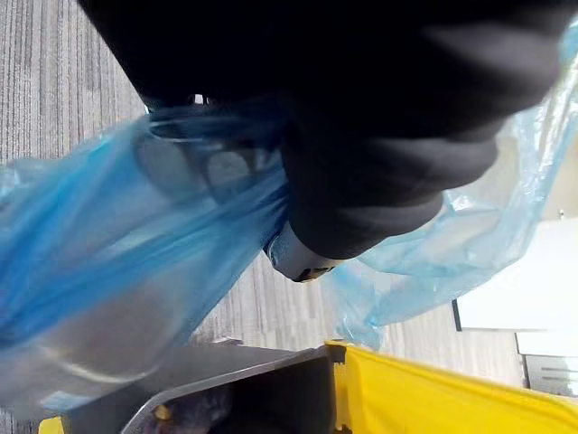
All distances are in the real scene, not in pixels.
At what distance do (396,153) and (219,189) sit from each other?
63mm

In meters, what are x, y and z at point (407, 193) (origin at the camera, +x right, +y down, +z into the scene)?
(0.028, -0.008, 0.069)

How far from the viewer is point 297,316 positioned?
92.9 cm

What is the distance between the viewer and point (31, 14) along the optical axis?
530mm

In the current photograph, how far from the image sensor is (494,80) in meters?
0.052

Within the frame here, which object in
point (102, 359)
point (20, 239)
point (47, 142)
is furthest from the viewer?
point (47, 142)

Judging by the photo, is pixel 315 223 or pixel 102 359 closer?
pixel 315 223

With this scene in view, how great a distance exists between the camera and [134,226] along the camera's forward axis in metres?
0.094

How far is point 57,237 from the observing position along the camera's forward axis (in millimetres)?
92

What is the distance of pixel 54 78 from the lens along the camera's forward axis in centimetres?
55.0

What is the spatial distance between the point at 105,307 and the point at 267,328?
776 millimetres

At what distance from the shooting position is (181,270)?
0.370ft

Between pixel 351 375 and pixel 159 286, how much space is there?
14.07 inches

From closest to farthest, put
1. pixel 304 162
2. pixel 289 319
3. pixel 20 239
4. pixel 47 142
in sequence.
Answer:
pixel 304 162, pixel 20 239, pixel 47 142, pixel 289 319

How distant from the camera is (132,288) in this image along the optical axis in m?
0.110

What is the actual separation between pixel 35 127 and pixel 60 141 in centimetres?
4.2

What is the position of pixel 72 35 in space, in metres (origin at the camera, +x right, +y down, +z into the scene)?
(-0.479, -0.408, 0.579)

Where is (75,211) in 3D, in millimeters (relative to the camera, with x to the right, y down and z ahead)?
(-72, -5, 90)

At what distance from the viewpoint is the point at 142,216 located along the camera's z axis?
9.3 centimetres

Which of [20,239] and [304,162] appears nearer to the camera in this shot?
[304,162]

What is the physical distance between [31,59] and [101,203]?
0.708 m

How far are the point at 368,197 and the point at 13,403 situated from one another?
233 mm

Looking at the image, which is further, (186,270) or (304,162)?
(186,270)
